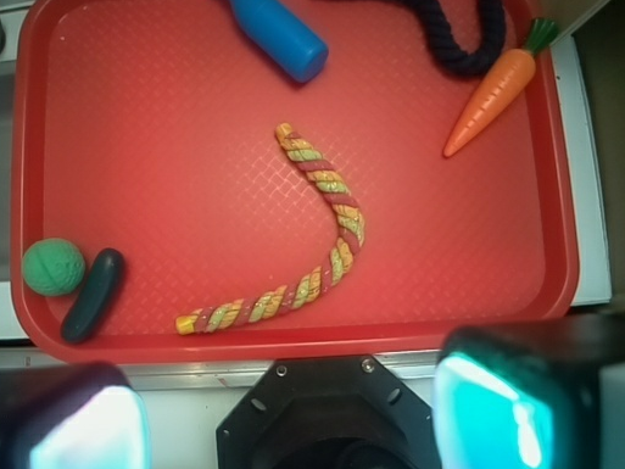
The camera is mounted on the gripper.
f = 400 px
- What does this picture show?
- A red tray seen from above holds a toy carrot, a multicoloured twisted rope, a dark rope, a blue bottle-like object, a green ball and a dark elongated object, with parts of a gripper at the bottom edge.
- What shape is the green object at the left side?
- It is round, like a ball.
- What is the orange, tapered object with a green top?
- It looks like a toy carrot.
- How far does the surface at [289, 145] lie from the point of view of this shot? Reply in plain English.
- In this image, the depth of the surface at [289, 145] is roughly 303 millimetres.
